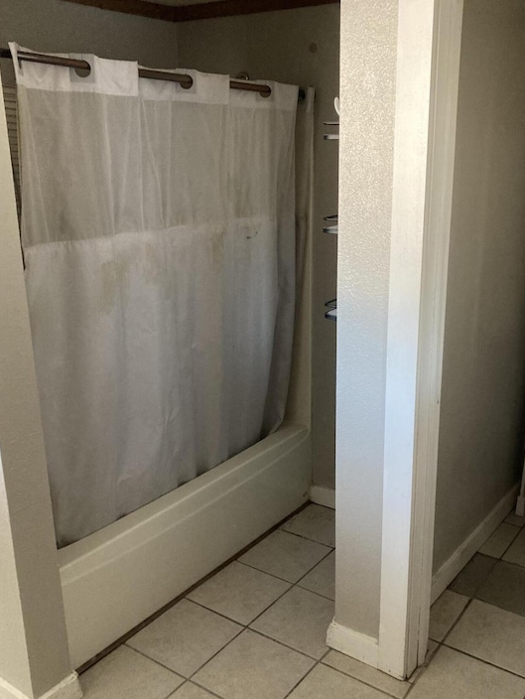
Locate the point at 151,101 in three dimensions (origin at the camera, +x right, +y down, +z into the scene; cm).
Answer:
(-36, -79, 226)

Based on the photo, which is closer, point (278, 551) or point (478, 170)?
point (478, 170)

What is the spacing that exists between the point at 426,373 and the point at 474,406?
799 millimetres

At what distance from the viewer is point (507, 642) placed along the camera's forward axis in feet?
7.62

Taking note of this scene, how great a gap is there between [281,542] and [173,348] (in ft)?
3.34

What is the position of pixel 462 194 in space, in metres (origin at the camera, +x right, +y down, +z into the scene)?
(0.65, -0.50, 2.25)

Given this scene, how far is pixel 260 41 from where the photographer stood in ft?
9.65

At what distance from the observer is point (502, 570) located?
2.73 meters

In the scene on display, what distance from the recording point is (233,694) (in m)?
2.13

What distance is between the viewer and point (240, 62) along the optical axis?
3008mm

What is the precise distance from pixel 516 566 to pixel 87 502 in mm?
1686

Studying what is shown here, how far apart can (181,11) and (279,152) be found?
2.74 feet

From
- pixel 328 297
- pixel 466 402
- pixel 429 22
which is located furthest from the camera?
pixel 328 297

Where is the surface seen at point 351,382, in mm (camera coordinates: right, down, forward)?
(266, 99, 2075)

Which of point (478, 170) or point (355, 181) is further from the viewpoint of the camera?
point (478, 170)

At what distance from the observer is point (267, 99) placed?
2.70 metres

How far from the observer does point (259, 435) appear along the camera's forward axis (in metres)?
3.10

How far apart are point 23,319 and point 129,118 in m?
0.77

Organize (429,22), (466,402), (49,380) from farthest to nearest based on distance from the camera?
(466,402)
(49,380)
(429,22)

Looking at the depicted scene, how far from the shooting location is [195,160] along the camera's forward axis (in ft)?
8.11

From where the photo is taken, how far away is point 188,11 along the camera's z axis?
3.05 m

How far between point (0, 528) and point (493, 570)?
186 centimetres
